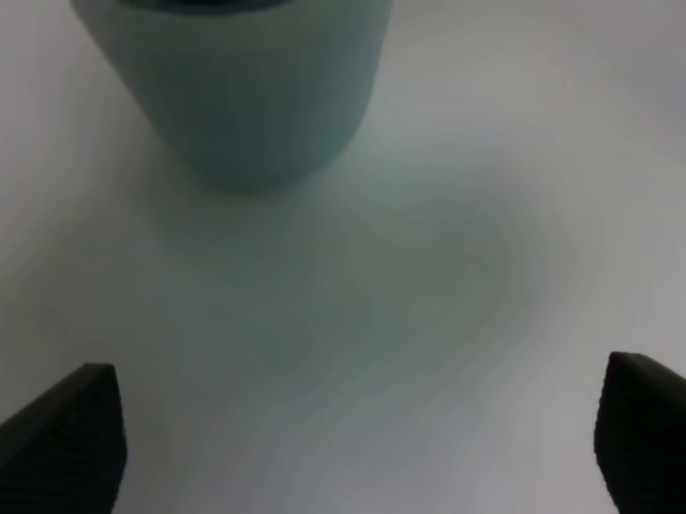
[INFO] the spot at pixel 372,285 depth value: 187 millimetres
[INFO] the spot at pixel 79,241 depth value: 191 millimetres
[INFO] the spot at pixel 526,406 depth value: 182 millimetres
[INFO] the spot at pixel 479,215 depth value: 194 millimetres
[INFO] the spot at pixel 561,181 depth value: 198 millimetres
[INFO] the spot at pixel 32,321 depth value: 184 millimetres
